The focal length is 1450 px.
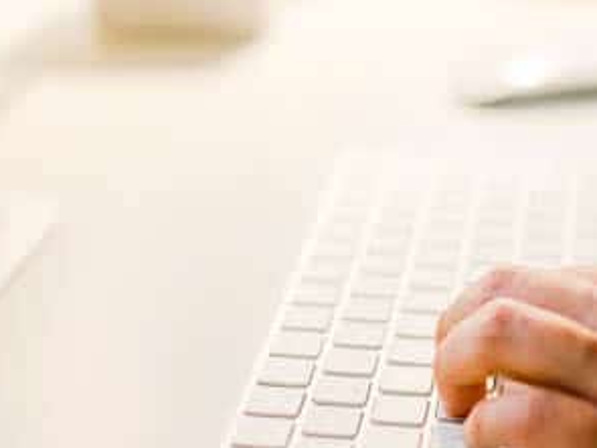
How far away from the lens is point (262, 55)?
917mm

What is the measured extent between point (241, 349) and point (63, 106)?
0.32 meters

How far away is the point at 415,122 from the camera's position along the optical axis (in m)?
0.80

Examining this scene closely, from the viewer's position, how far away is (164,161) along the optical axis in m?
0.76

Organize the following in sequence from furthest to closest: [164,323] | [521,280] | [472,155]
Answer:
[472,155], [164,323], [521,280]

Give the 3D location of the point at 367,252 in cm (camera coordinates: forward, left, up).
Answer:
(62, -3, -1)

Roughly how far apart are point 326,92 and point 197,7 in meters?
0.14

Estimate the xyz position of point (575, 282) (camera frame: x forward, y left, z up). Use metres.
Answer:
(0.50, -0.10, -0.02)

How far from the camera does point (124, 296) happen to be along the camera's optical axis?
24.3 inches

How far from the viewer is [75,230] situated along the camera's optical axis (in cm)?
68

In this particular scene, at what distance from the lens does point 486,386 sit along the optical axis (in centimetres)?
50

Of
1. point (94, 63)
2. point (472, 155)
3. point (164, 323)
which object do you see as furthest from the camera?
point (94, 63)

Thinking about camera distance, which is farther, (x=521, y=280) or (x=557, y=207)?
(x=557, y=207)

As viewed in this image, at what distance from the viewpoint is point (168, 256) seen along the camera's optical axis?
652 millimetres

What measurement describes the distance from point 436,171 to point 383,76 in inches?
7.8

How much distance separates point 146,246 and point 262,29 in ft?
1.05

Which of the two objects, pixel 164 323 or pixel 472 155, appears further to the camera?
pixel 472 155

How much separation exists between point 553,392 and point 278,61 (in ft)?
1.57

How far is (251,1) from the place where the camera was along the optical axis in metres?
0.94

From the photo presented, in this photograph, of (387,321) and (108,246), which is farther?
(108,246)

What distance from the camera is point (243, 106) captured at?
83 centimetres

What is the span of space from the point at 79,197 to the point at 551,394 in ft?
1.06

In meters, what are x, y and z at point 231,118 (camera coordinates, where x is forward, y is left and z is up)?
(0.81, 0.04, 0.06)
